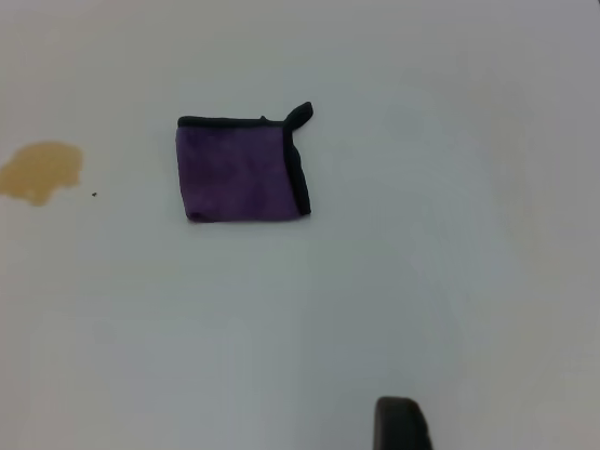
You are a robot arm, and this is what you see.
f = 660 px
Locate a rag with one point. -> (x=239, y=170)
